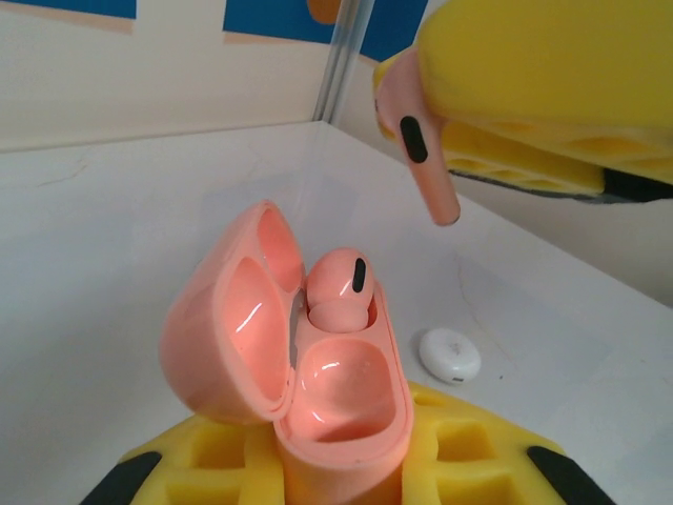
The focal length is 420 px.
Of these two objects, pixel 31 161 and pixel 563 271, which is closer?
pixel 31 161

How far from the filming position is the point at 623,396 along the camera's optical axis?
369 millimetres

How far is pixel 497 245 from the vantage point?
55.6 cm

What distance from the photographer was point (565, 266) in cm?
56.1

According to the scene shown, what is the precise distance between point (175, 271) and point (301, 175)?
0.27m

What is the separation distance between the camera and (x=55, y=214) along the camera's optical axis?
350 millimetres

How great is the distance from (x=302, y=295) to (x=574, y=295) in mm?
510

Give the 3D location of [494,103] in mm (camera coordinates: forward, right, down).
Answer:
(60, 23, -21)

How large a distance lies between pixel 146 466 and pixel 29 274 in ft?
0.98

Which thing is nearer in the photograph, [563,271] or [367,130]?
[563,271]

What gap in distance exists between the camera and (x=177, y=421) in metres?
0.23

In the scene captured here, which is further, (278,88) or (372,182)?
(278,88)

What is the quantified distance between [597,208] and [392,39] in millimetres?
439

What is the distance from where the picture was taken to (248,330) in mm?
68

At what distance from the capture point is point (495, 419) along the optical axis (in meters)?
0.07

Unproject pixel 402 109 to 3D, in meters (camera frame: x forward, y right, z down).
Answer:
(0.070, 0.011, -0.024)

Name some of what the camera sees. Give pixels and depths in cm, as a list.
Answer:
- open charging case [276,347]: 7.1 cm
- empty socket [342,381]: 7.3 cm

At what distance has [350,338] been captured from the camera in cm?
7.8
